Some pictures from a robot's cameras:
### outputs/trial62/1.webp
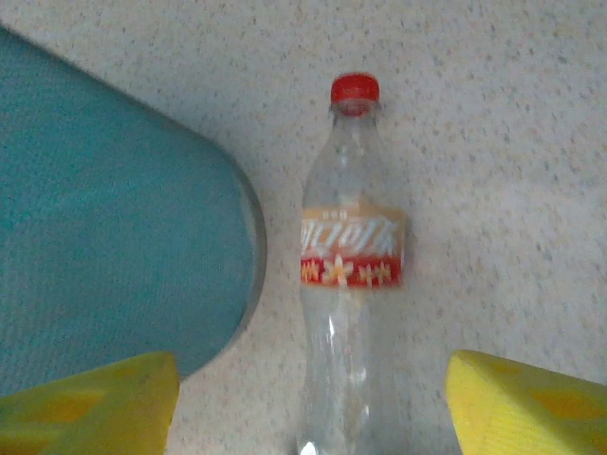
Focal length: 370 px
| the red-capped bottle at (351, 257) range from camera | 19.7 cm |
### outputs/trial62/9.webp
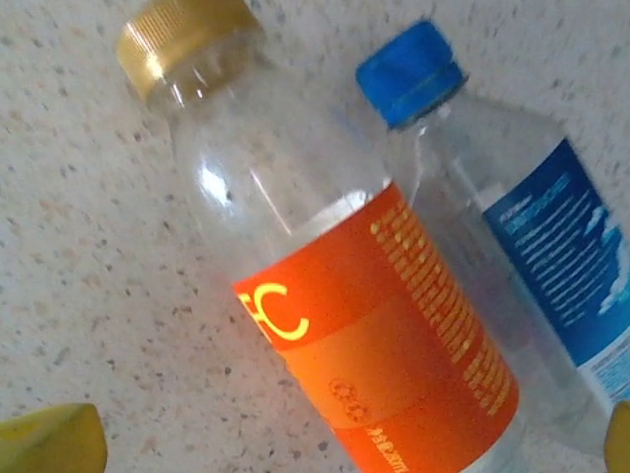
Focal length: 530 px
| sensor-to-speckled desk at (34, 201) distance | 16.8 cm |
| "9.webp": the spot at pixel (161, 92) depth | 14.4 cm |
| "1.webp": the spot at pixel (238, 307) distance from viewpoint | 25.9 cm |
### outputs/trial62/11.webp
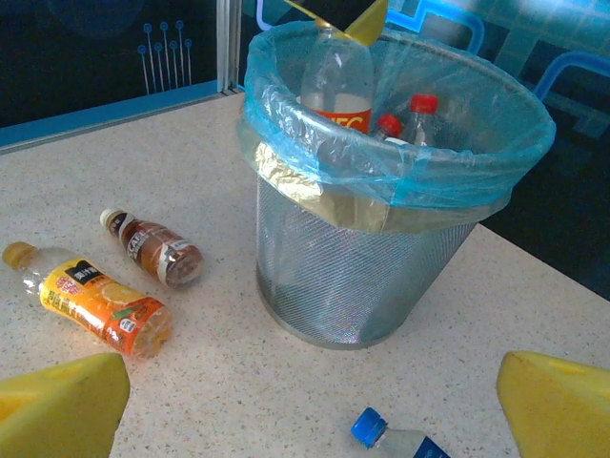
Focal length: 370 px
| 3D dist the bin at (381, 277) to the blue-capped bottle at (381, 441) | 15.1 cm |
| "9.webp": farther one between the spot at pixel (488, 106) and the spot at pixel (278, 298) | the spot at pixel (488, 106) |
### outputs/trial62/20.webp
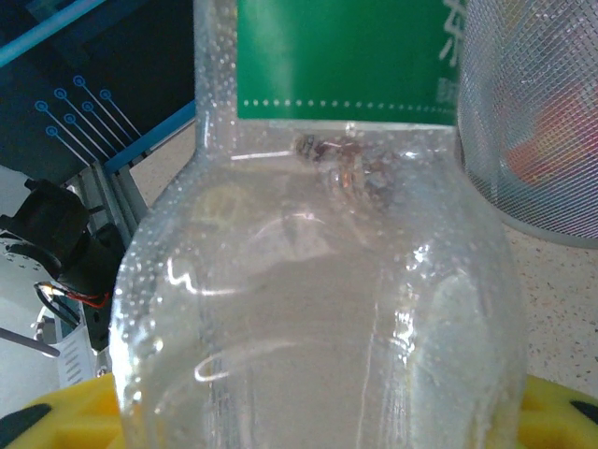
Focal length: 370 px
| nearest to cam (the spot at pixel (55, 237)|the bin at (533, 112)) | the bin at (533, 112) |
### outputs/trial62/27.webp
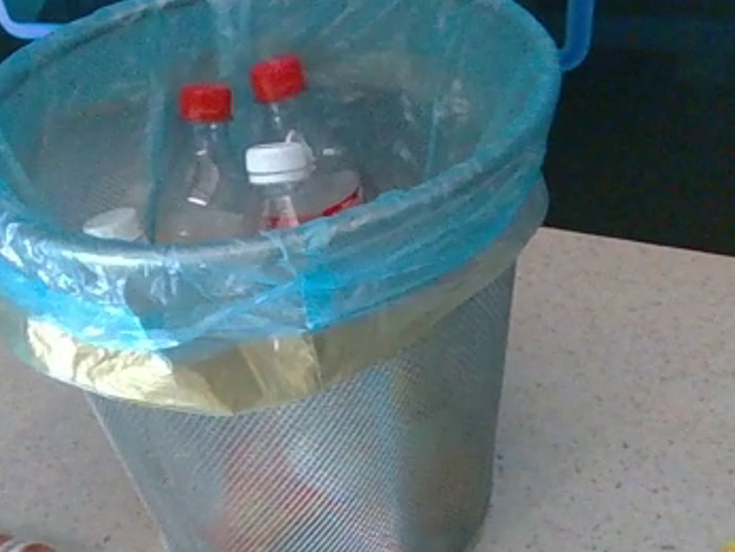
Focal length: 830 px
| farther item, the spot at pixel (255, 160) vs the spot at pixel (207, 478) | the spot at pixel (255, 160) |
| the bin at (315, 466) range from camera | 34.7 cm |
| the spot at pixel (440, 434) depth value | 38.1 cm |
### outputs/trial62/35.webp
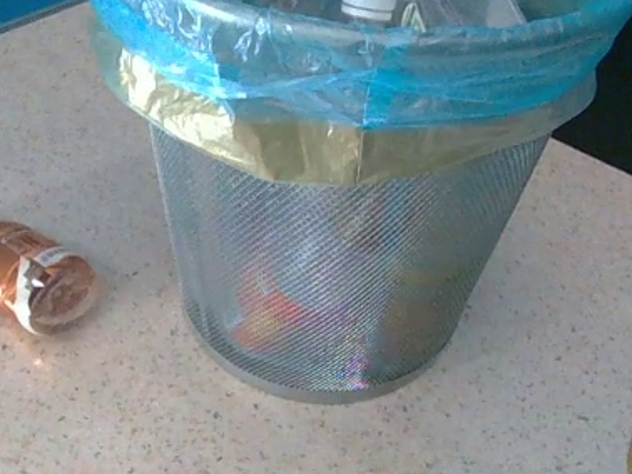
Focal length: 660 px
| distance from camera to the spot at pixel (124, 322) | 46.9 cm |
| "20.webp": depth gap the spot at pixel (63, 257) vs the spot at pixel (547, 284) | 8.5 cm |
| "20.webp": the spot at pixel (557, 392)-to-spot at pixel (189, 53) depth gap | 60.9 cm |
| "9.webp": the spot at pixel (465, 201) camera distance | 15.3 cm |
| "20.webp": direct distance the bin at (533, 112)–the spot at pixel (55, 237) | 42.4 cm |
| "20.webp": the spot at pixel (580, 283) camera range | 28.3 cm |
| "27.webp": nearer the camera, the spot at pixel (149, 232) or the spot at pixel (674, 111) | the spot at pixel (149, 232) |
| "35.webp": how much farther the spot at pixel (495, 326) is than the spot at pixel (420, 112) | 25.3 cm |
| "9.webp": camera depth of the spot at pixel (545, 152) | 15.4 cm |
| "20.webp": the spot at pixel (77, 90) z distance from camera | 61.1 cm |
